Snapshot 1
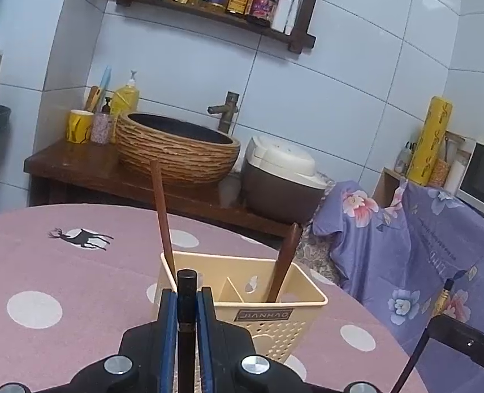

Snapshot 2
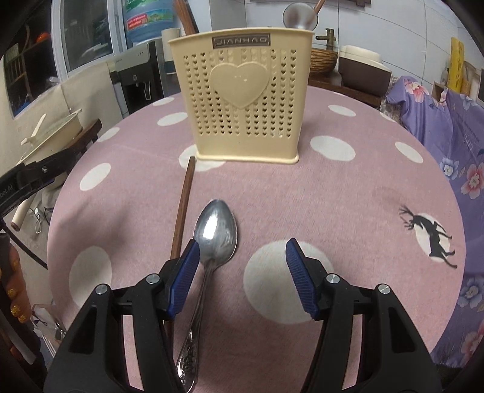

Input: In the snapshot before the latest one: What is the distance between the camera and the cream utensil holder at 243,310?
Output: 25.3 centimeters
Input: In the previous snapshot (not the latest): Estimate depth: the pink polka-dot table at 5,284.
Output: 36.1 centimeters
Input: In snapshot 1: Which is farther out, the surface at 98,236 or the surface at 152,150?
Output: the surface at 152,150
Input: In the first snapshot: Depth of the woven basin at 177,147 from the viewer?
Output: 87.8 centimeters
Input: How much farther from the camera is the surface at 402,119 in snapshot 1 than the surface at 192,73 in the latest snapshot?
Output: 125.2 centimeters
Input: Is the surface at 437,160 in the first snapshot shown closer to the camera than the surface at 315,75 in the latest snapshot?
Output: no
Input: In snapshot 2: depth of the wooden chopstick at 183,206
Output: 17.6 centimeters
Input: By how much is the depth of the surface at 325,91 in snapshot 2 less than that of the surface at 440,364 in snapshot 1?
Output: 27.5 centimeters
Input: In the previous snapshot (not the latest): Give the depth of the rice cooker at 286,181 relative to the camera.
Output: 88.3 centimeters
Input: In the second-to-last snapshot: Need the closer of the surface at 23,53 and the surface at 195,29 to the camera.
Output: the surface at 23,53
